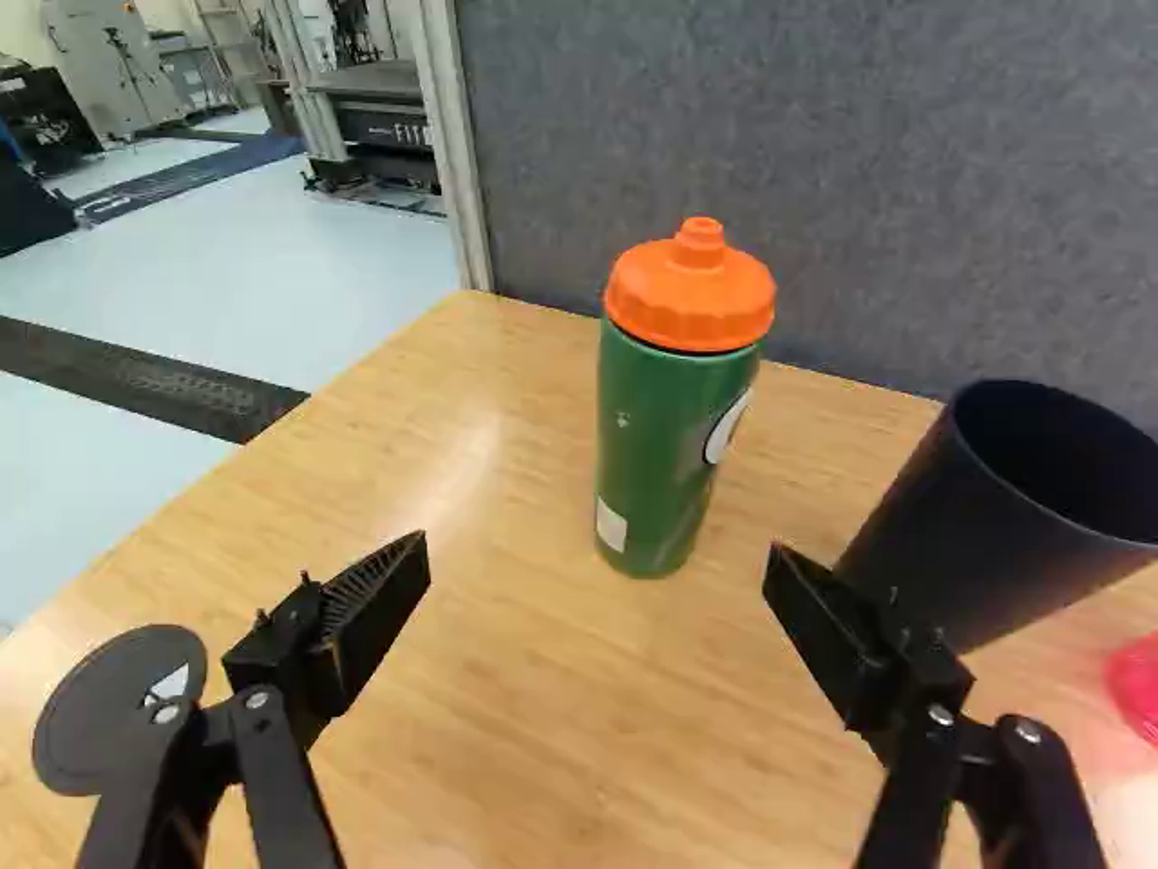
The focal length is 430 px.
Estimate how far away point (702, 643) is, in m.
0.276
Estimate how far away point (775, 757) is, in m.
0.235
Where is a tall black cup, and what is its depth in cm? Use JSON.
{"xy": [1019, 507], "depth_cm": 14.7}
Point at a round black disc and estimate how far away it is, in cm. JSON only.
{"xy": [151, 665], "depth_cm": 25.7}
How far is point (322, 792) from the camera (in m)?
0.221
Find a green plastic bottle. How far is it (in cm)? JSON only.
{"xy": [690, 299], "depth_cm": 16.1}
